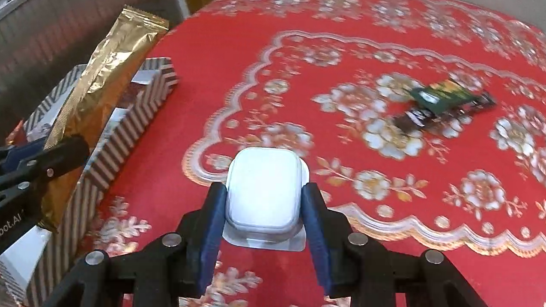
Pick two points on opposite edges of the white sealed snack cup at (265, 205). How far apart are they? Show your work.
Physical size ≈ 5.0 cm
Opposite edges: (263, 249), (269, 147)
Size in pixels = sqrt((269 - 263)^2 + (249 - 147)^2) = 102 px
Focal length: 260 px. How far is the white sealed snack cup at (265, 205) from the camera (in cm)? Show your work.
Depth = focal length * physical size / size in pixels = 260 * 5.0 / 102 = 12.7 cm
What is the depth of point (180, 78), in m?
0.34
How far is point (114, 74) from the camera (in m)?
0.16
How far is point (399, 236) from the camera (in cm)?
16.2
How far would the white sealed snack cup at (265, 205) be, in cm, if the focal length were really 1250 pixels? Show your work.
Depth = focal length * physical size / size in pixels = 1250 * 5.0 / 102 = 61.3 cm
